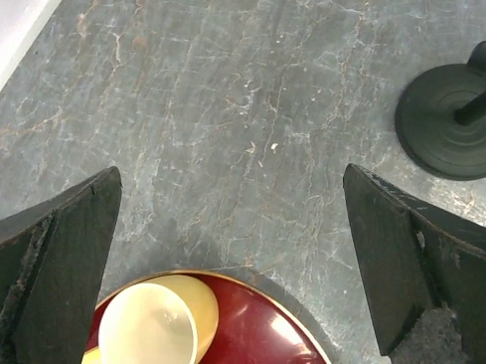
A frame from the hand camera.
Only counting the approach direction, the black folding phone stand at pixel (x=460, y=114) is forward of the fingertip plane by 15cm.
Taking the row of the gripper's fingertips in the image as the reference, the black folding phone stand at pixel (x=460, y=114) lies above it.
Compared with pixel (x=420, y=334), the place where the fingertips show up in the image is higher.
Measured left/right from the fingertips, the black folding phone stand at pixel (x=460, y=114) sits 20cm right.
